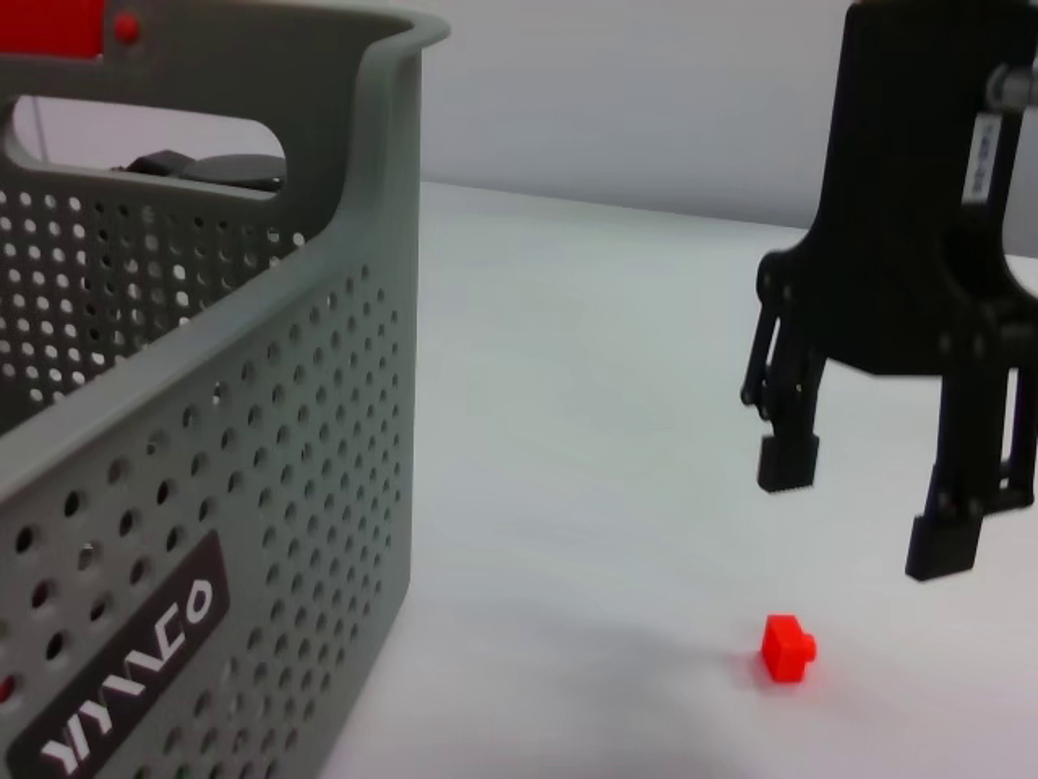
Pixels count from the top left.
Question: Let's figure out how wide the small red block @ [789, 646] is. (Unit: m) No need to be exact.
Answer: Approx. 0.02 meters.

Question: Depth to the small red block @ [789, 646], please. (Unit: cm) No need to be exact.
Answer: Approx. 32 centimeters.

